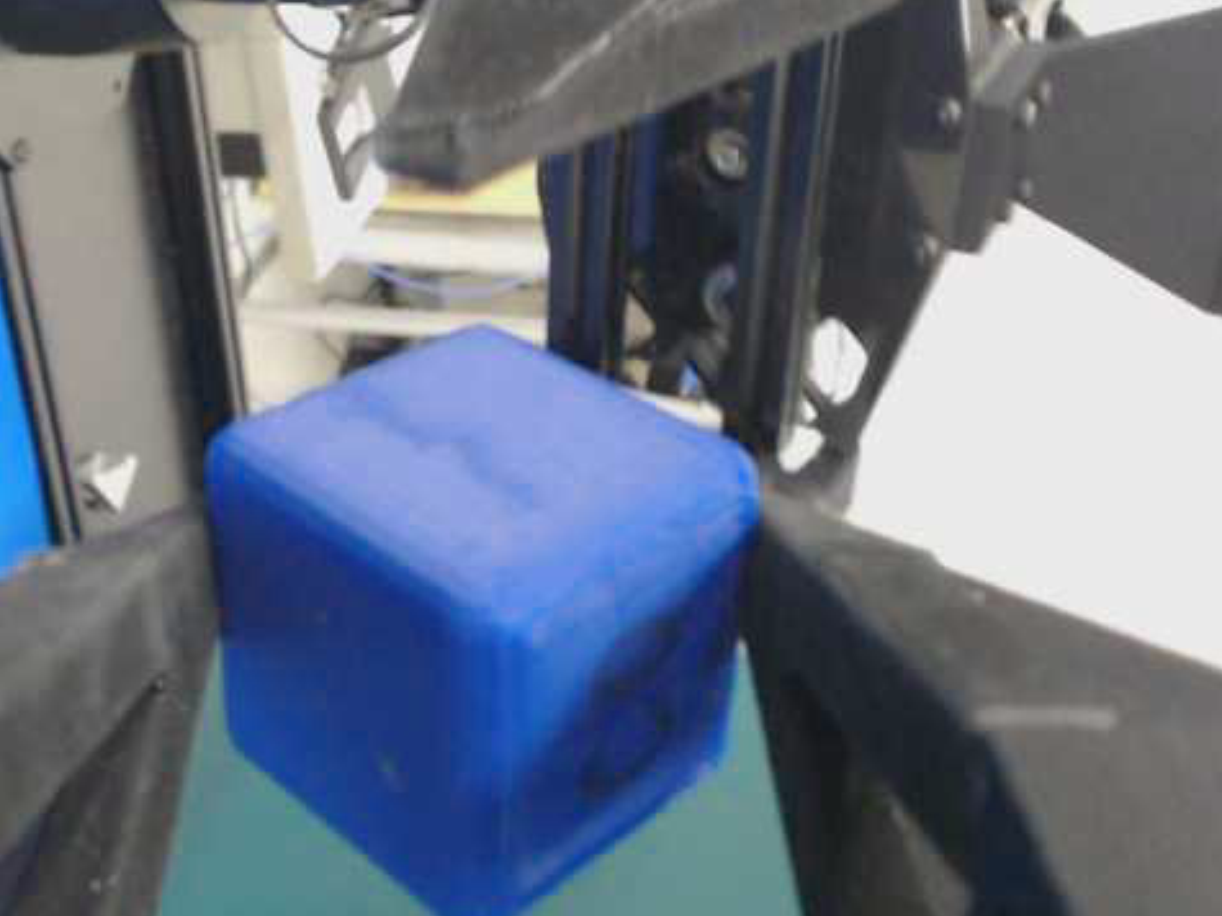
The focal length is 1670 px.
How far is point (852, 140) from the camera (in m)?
0.27
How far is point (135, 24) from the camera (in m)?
0.56
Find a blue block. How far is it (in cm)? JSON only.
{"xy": [482, 557], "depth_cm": 13.4}
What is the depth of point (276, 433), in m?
0.15
